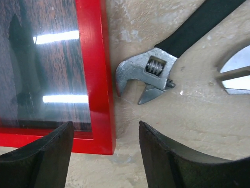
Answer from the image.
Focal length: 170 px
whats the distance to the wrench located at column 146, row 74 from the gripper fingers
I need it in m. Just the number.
0.061
